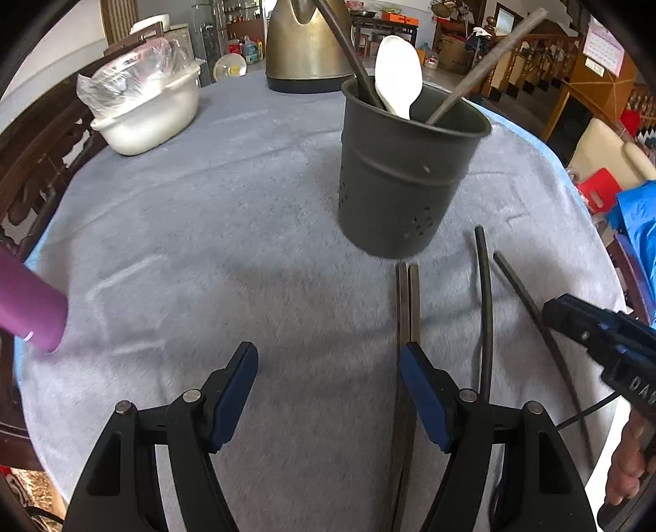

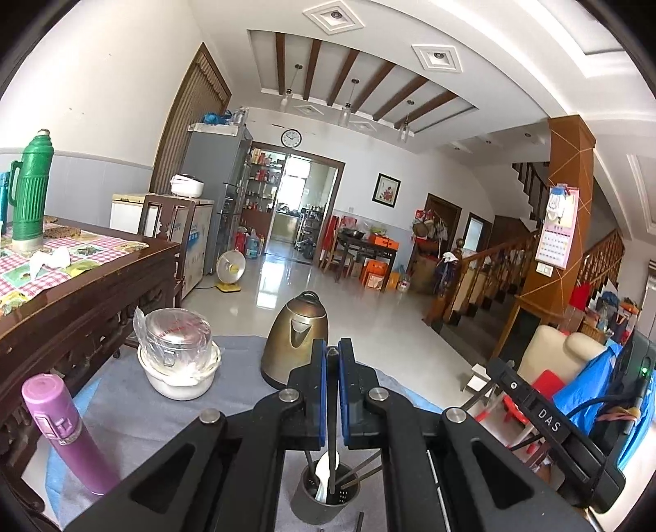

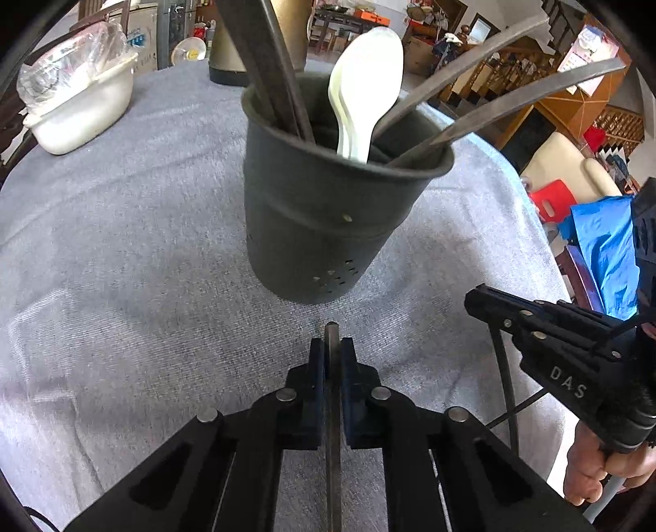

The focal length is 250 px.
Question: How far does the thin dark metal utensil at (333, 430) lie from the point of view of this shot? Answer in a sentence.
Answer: Measured from the camera, the thin dark metal utensil at (333, 430) is 10 centimetres away.

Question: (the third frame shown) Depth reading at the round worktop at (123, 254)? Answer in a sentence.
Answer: The depth of the round worktop at (123, 254) is 12 centimetres.

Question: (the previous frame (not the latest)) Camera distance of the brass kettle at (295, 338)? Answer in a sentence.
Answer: The brass kettle at (295, 338) is at a depth of 52 centimetres.

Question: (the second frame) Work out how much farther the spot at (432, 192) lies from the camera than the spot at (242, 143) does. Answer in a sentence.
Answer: The spot at (432, 192) is farther from the camera than the spot at (242, 143) by 203 centimetres.

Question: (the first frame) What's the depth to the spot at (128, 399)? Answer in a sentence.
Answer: In camera coordinates, the spot at (128, 399) has a depth of 12 centimetres.

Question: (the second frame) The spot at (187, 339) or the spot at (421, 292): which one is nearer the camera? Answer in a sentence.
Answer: When the spot at (187, 339) and the spot at (421, 292) are compared by distance to the camera, the closer is the spot at (187, 339).

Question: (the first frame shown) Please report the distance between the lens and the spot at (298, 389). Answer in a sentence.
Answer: The spot at (298, 389) appears at a camera distance of 14 centimetres.

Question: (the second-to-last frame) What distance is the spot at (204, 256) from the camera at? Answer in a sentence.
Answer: Relative to the camera, the spot at (204, 256) sits at a depth of 249 centimetres.

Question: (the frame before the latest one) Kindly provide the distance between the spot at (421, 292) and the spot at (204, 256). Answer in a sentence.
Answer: As the crow flies, the spot at (421, 292) to the spot at (204, 256) is 393 centimetres.

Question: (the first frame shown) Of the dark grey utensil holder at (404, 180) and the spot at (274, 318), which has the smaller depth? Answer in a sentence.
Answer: Checking the dark grey utensil holder at (404, 180) against the spot at (274, 318), the one with less depth is the dark grey utensil holder at (404, 180).

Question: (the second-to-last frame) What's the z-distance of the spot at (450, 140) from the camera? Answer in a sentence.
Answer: The z-distance from the camera to the spot at (450, 140) is 315 centimetres.

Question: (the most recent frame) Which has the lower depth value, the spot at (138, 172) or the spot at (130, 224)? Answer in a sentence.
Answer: Between the spot at (130, 224) and the spot at (138, 172), the nearer to the camera turns out to be the spot at (130, 224).

